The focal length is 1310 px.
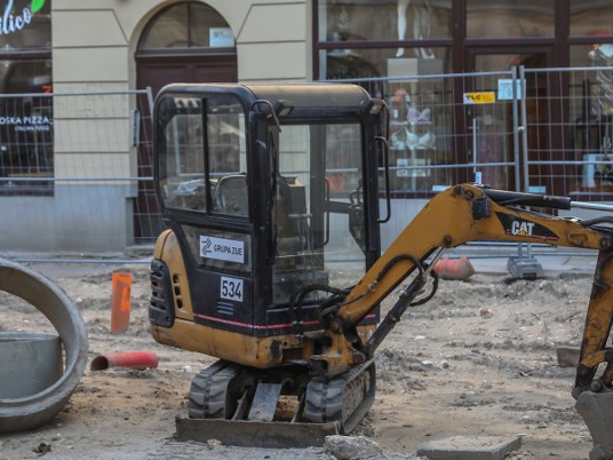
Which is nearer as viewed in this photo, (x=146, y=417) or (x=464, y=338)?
(x=146, y=417)

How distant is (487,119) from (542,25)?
4.41 feet

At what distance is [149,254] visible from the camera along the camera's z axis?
16531 mm

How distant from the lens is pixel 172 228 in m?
8.58

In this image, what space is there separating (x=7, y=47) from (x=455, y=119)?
6214 millimetres

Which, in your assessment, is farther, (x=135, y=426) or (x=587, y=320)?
(x=135, y=426)

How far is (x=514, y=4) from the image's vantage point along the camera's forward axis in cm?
1611

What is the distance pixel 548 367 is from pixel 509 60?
21.1 feet

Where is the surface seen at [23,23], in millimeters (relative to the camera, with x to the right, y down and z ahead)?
(-3799, -2770, 17715)

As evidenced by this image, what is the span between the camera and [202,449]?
26.2ft

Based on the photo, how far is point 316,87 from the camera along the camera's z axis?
8.41 m

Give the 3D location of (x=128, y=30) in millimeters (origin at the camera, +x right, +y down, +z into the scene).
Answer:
(-2294, -2574, 17011)

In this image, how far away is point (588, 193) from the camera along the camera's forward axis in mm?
15389

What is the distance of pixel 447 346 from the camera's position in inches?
459

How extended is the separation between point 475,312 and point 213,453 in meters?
5.37

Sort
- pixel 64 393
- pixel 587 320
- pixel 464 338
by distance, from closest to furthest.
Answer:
pixel 587 320 → pixel 64 393 → pixel 464 338

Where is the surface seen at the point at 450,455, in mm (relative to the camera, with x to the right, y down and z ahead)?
(842, 1325, 7672)

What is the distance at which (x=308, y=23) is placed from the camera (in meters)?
16.6

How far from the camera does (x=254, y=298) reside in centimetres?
804

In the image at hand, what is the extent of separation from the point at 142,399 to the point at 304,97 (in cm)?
283

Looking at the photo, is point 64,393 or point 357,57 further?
point 357,57

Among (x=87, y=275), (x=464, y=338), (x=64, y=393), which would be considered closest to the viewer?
(x=64, y=393)

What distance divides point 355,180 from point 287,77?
8.17 metres
